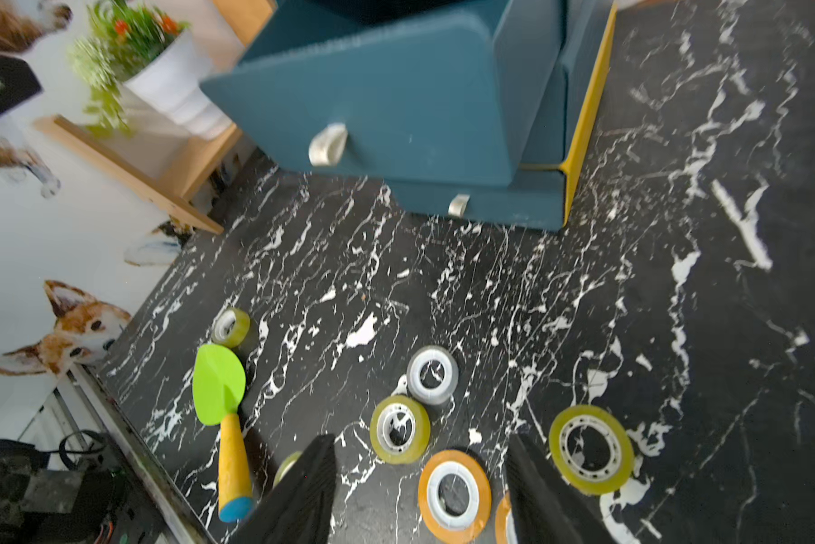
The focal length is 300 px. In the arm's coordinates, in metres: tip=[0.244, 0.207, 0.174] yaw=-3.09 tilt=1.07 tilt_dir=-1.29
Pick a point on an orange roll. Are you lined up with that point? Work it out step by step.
Orange roll: at (453, 495)
Going straight down, the gripper lands at: (507, 468)
Error right in the image ≈ -0.042 m
Error up in the image ≈ -0.016 m
Image right, in the arm's axes = (cos(yaw), sin(yaw)) = (cos(-3.09), sin(-3.09)) = (-0.999, -0.052)
Image up, in the arm's axes = (-sin(yaw), cos(yaw)) = (0.052, -0.999)
Move = error right × image right + error up × image up = -0.042 × (-0.999, -0.052) + (-0.016) × (0.052, -0.999) = (0.041, 0.018) m
Goal = tip + move = (0.244, 0.207) + (0.041, 0.018) = (0.285, 0.225) m
Distance to move = √(0.041² + 0.018²) = 0.045 m
Lined up (within 0.02 m)? 0.045 ≥ 0.02, so no
